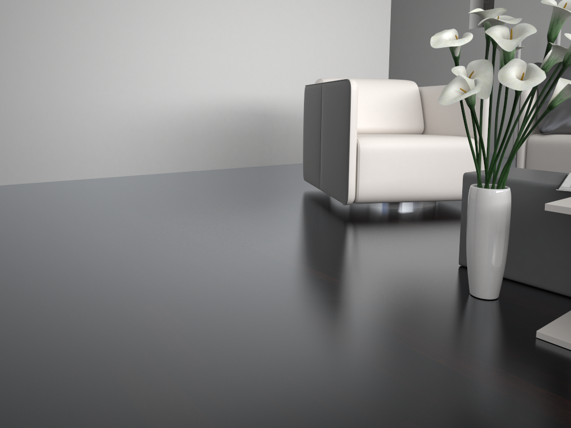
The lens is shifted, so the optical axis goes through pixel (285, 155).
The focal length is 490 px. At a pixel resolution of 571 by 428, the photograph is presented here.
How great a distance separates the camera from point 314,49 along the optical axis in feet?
14.9

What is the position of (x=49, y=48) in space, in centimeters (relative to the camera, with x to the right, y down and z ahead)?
(-154, -70, 322)

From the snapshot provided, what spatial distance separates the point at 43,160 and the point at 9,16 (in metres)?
0.93

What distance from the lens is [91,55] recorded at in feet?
11.1

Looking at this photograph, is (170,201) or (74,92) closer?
(170,201)

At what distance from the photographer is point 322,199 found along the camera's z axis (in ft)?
9.19

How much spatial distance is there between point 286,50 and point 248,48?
39 centimetres

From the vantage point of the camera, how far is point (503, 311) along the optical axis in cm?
128

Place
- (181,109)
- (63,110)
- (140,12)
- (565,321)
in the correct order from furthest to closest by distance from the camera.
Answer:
(181,109), (140,12), (63,110), (565,321)

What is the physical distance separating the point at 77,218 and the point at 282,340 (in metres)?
1.48

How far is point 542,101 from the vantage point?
1.15 meters

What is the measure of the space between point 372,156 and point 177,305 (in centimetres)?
133

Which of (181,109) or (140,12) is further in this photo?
(181,109)

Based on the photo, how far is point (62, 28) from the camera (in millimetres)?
3252

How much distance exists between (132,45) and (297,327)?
2.88 m

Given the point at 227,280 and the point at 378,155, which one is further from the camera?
the point at 378,155

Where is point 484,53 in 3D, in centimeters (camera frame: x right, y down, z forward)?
(234, -120, 579)

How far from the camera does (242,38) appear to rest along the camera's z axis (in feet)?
13.4

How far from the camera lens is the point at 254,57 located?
416 centimetres

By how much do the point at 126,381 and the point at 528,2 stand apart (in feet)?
18.7

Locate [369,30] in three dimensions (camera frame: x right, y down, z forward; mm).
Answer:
(844, -1255, 4938)

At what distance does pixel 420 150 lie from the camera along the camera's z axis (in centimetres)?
240

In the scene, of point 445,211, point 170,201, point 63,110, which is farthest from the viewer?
point 63,110
